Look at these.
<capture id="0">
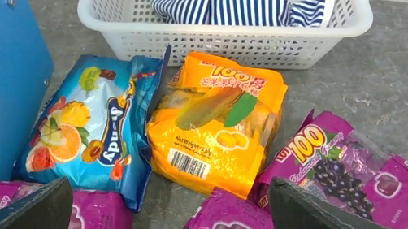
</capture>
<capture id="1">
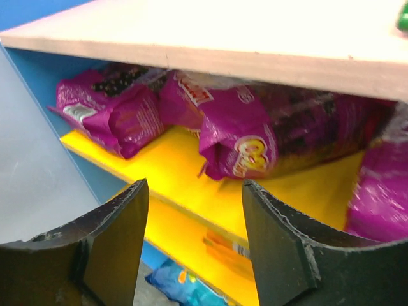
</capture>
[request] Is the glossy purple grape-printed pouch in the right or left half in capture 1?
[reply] left
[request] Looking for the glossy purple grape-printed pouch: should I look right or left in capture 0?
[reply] right
